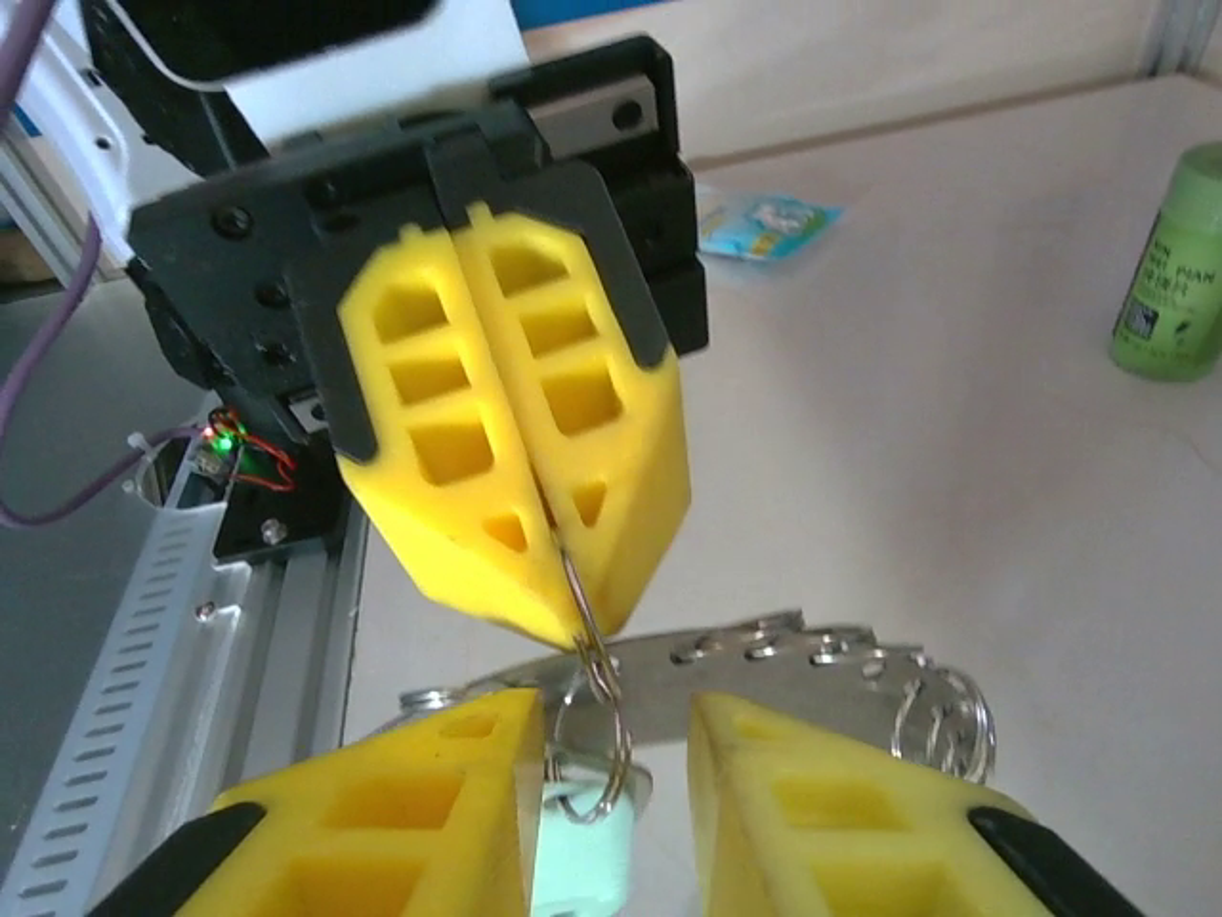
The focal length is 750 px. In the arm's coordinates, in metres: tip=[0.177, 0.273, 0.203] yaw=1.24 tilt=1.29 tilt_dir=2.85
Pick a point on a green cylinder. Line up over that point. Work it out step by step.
Green cylinder: at (1169, 323)
Going straight down, the gripper lands at: (625, 753)
Offset right in the image: about 0.258 m
Offset up in the image: about 0.274 m
Image right, in the arm's axes = (cos(yaw), sin(yaw)) = (cos(1.24), sin(1.24)) = (0.325, 0.946)
Image up, in the arm's axes = (-sin(yaw), cos(yaw)) = (-0.946, 0.325)
Move = offset right * image right + offset up * image up = 0.258 * (0.325, 0.946) + 0.274 * (-0.946, 0.325) = (-0.175, 0.333) m
Goal = tip + move = (0.177, 0.273) + (-0.175, 0.333) = (0.002, 0.606) m
Distance to move = sqrt((-0.175)^2 + 0.333^2) = 0.376 m
Lined up to begin with (within 0.02 m)? 0.376 >= 0.02, so no
